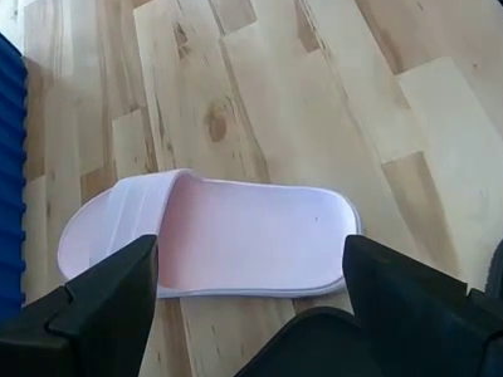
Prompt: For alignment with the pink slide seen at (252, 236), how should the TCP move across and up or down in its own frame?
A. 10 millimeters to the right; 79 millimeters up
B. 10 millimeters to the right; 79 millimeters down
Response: B.

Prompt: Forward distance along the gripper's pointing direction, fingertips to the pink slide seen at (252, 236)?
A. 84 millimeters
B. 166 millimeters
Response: B.

